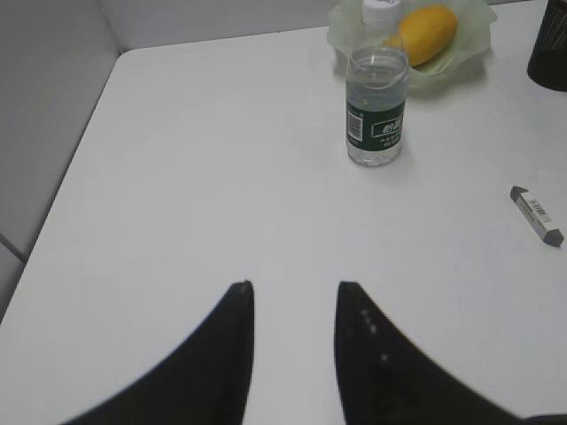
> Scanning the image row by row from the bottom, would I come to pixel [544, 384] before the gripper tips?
Yes.
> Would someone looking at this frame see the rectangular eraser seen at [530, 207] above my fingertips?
Yes.
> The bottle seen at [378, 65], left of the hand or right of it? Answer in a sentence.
With the gripper as reference, the bottle seen at [378, 65] sits to the right.
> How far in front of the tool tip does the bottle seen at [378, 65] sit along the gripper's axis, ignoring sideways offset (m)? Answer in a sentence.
The axial distance from the jaws to the bottle seen at [378, 65] is 0.31 meters.
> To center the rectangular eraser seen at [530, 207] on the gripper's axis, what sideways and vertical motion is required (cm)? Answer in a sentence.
The sideways and vertical offset from the gripper's axis to the rectangular eraser seen at [530, 207] is 22 centimeters right and 8 centimeters down.
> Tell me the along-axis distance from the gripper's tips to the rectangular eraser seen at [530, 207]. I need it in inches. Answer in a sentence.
Along where the gripper points, the separation between its tips and the rectangular eraser seen at [530, 207] is 11 inches.
